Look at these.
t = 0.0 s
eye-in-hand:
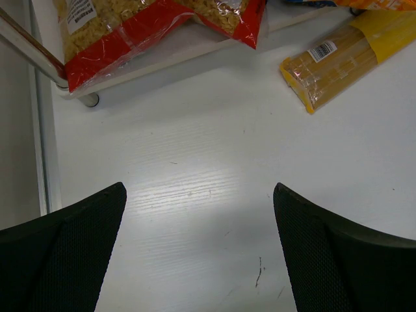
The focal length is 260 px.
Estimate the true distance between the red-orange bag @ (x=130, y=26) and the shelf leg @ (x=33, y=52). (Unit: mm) about 106 mm
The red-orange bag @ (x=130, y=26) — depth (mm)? about 284 mm
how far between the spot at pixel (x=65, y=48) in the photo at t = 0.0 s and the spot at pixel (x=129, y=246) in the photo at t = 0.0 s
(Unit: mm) about 273 mm
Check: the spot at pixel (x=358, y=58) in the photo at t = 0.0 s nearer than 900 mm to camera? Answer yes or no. yes
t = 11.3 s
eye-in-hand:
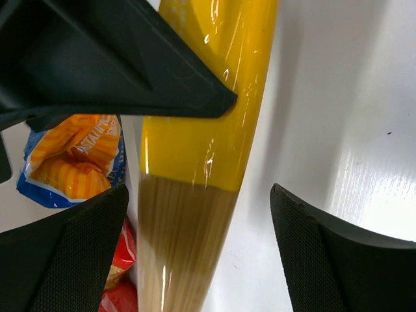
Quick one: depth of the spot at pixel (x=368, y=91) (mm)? about 177 mm
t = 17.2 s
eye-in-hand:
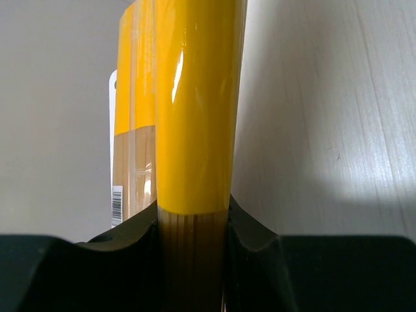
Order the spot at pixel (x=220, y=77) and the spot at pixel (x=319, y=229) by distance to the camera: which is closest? the spot at pixel (x=220, y=77)
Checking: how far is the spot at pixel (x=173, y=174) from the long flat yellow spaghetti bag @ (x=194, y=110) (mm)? about 21 mm
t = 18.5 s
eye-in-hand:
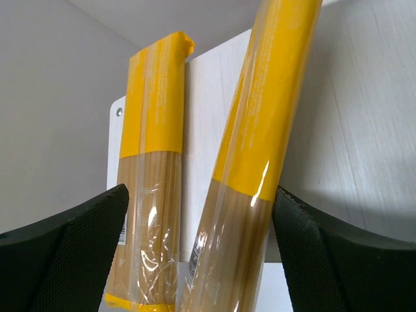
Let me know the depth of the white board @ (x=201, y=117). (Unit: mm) about 246 mm
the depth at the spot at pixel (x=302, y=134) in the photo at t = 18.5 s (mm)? about 182 mm
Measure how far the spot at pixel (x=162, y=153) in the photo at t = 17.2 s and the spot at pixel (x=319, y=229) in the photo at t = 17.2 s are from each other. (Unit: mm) about 95 mm
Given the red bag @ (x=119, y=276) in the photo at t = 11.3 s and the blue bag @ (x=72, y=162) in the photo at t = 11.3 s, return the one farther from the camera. the red bag
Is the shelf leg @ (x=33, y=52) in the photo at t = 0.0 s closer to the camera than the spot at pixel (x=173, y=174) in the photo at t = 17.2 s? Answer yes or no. no
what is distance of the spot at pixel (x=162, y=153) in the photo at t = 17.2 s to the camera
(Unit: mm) about 82 mm
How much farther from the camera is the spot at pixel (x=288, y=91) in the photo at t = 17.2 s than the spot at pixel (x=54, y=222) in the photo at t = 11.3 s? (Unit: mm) 58 mm
